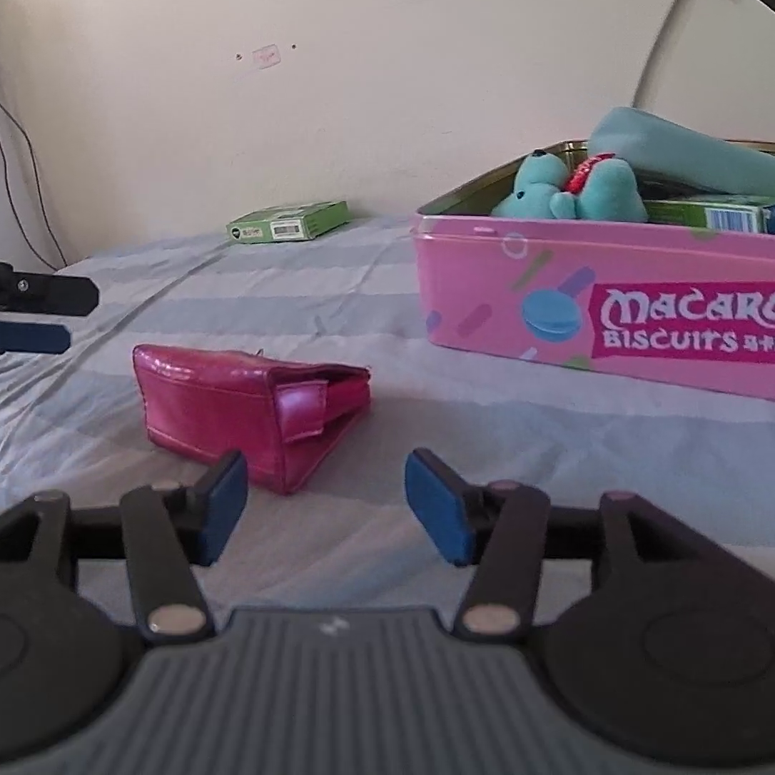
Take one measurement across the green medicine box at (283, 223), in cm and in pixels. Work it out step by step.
Physical size: about 14.8 cm
Edges: (226, 229), (349, 218)
Size in pixels = sqrt((349 - 226)^2 + (229 - 218)^2) = 123 px
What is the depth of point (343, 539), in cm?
18.1
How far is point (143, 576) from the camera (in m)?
0.065
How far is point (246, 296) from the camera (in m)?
0.436
